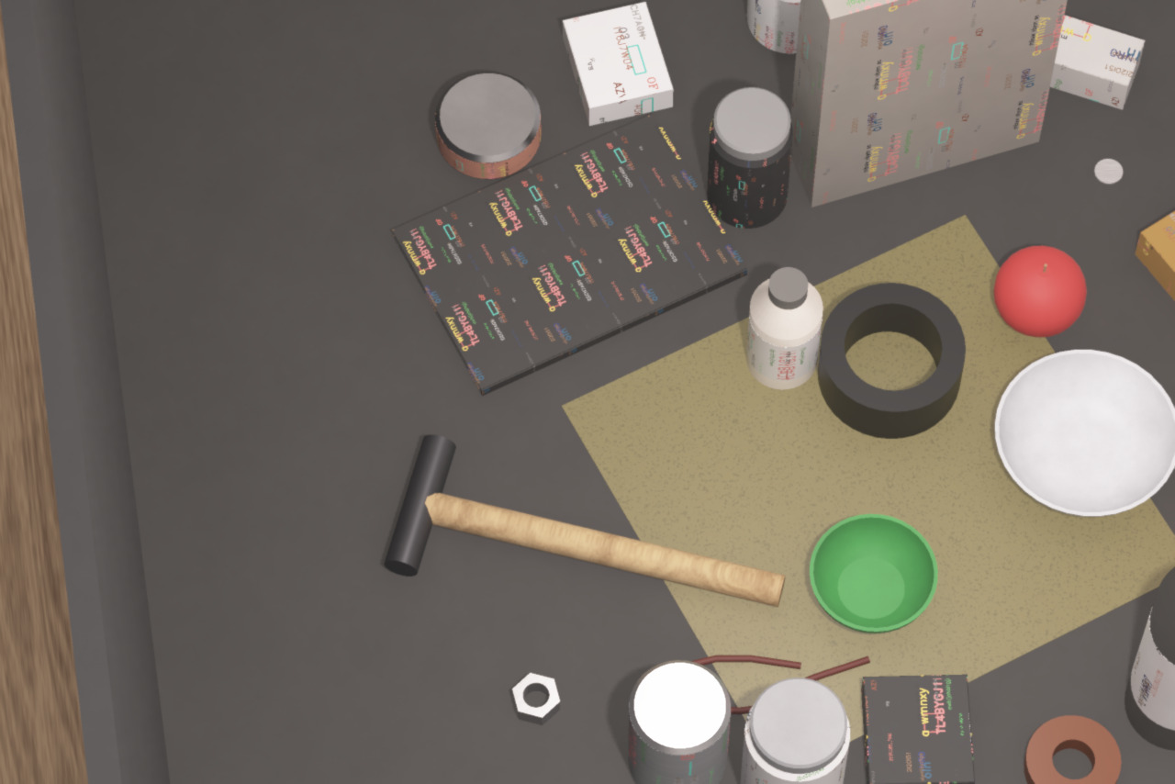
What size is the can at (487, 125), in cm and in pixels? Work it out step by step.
True span ≈ 8.9 cm
Opposite edges: (487, 72), (487, 178)
Span in pixels = 178 − 72 = 106 px
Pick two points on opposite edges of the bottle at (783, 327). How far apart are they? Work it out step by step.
True span ≈ 5.5 cm
Opposite edges: (748, 325), (819, 330)
Span in pixels = √((819 − 748)² + (330 − 325)²) = 71 px
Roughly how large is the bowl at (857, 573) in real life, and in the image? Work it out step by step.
True span ≈ 9.7 cm
Opposite edges: (810, 573), (937, 573)
Span in pixels = 937 − 810 = 127 px
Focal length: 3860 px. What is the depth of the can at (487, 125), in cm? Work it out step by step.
Depth = focal length × true span / span in pixels = 3860 × 8.9 / 106 = 324.1 cm
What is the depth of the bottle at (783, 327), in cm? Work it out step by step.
Depth = focal length × true span / span in pixels = 3860 × 5.5 / 71 = 299.0 cm
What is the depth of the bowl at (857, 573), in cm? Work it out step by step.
Depth = focal length × true span / span in pixels = 3860 × 9.7 / 127 = 294.8 cm
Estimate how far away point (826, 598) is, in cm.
293.4
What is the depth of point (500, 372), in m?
3.025
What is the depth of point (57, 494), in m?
2.423
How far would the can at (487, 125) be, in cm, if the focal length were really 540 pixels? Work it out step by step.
Depth = focal length × true span / span in pixels = 540 × 8.9 / 106 = 45.3 cm
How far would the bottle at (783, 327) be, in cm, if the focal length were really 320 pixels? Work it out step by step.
Depth = focal length × true span / span in pixels = 320 × 5.5 / 71 = 24.8 cm
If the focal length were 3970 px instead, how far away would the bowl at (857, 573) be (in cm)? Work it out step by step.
Depth = focal length × true span / span in pixels = 3970 × 9.7 / 127 = 303.2 cm
